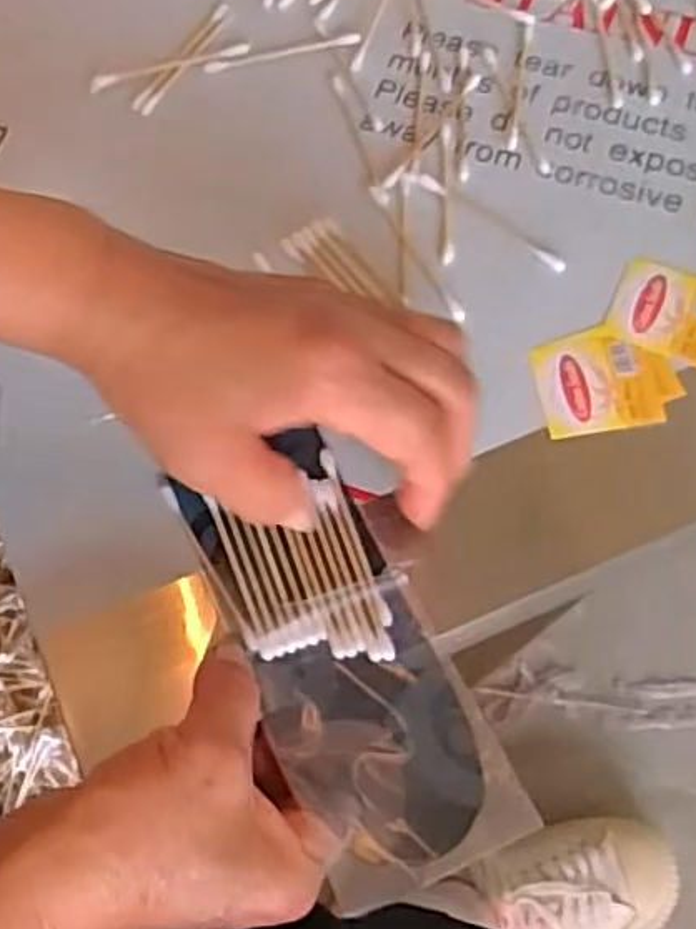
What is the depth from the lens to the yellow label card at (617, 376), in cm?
36.4
